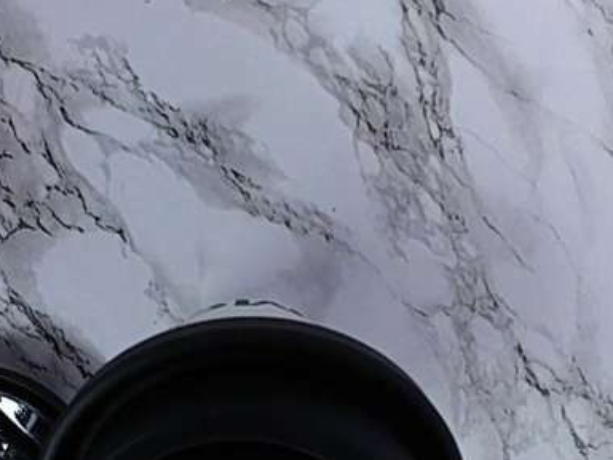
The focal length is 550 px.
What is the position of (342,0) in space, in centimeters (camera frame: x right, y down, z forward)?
(1.5, -8.8, 20.0)

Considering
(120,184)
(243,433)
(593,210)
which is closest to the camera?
(243,433)

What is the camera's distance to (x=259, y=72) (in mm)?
198

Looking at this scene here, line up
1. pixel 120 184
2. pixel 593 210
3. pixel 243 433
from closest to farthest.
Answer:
pixel 243 433
pixel 120 184
pixel 593 210

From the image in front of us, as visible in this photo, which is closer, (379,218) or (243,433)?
(243,433)

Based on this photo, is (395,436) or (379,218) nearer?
(395,436)

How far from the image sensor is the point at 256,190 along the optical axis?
0.20 meters

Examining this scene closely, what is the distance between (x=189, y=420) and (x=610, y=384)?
21.8cm

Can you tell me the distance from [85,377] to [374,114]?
0.491ft

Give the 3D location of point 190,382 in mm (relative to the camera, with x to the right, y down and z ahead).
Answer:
(-19, 25, 87)

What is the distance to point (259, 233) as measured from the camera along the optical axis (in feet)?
0.66

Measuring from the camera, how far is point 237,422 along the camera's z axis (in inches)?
3.13

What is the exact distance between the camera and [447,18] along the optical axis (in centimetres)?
20.5

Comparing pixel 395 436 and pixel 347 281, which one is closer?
pixel 395 436

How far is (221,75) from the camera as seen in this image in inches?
7.73

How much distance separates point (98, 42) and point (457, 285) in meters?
0.17

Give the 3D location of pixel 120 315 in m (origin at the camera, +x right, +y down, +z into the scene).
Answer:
(-0.069, 0.032, 0.196)

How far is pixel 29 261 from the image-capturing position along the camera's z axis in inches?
7.53

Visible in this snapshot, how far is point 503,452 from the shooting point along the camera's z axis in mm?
217

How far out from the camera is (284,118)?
20.0cm

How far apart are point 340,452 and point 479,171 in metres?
0.15

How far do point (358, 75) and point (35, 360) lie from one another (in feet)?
0.55
